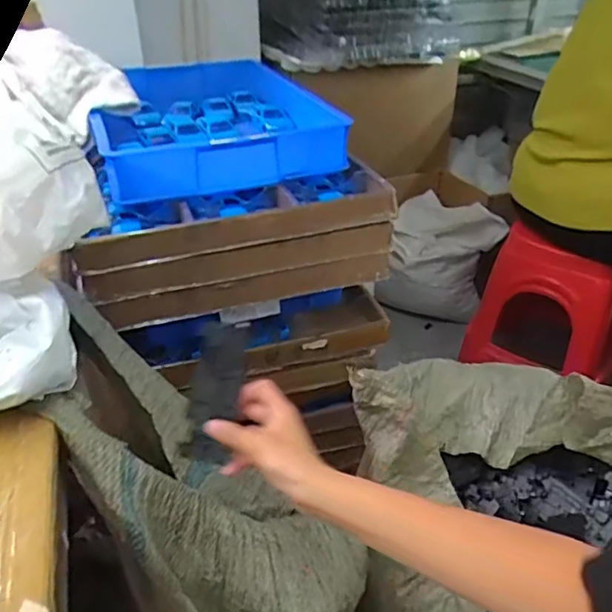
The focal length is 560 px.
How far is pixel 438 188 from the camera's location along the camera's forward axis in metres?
2.127

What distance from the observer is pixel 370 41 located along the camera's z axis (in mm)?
1471

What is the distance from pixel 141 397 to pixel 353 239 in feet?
1.352

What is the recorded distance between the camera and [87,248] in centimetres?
71.6

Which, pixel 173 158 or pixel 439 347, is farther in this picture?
pixel 439 347

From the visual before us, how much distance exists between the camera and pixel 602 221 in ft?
3.974

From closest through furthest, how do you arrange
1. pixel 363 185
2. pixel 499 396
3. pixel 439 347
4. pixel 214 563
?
pixel 214 563
pixel 499 396
pixel 363 185
pixel 439 347

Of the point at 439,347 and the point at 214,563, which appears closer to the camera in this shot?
the point at 214,563

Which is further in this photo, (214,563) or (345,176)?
(345,176)

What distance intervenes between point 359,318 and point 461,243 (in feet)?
2.916

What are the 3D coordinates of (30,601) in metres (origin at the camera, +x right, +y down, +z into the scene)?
(-0.150, 0.161, 0.307)

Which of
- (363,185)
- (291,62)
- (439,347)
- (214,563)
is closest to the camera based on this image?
(214,563)

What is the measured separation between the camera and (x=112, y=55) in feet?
4.075

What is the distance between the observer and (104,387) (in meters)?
0.606

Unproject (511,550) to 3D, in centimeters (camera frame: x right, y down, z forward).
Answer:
(13.7, 16.3, 37.6)

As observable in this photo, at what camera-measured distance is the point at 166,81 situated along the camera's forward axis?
3.766 ft

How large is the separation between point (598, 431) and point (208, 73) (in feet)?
3.193

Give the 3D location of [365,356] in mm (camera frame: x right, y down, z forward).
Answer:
(102, 86, 964)

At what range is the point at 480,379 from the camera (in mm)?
770

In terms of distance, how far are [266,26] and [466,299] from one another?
1012 mm

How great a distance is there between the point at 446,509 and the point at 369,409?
0.939 feet

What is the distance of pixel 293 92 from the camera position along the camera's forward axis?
3.465 ft

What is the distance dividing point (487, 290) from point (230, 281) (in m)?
0.927
